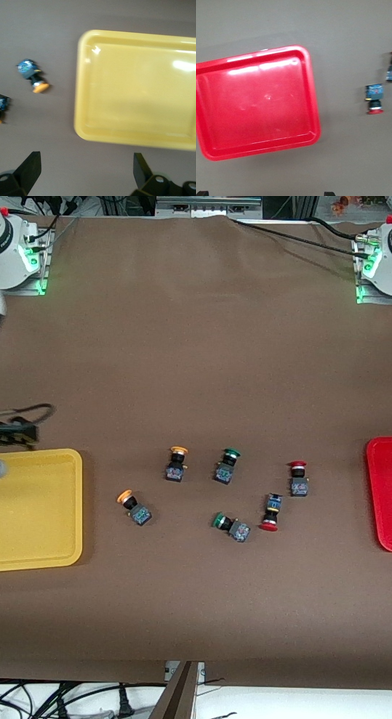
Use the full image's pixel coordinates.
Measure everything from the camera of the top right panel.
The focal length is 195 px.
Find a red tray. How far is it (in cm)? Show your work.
Position in the image: (253, 103)
Edges: (243, 54), (260, 153)
Apparent size = √((260 - 243)² + (153 - 54)²) = 100 px
Actual size ≈ 26.4 cm
Depth = focal length × actual size / apparent size = 195 × 26.4 / 100 = 51.5 cm
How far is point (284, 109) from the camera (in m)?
0.539
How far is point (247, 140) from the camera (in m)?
0.557
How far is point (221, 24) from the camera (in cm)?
49.7
